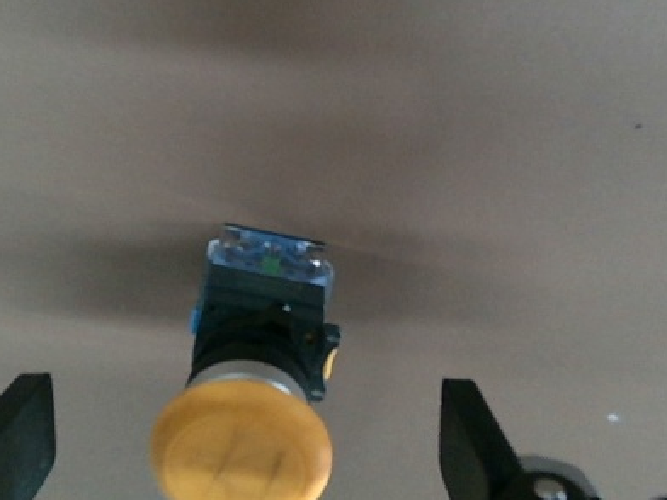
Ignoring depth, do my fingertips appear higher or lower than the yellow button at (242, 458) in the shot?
Higher.
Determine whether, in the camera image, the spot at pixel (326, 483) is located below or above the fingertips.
Below.
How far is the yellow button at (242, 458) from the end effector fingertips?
About 2.9 centimeters.
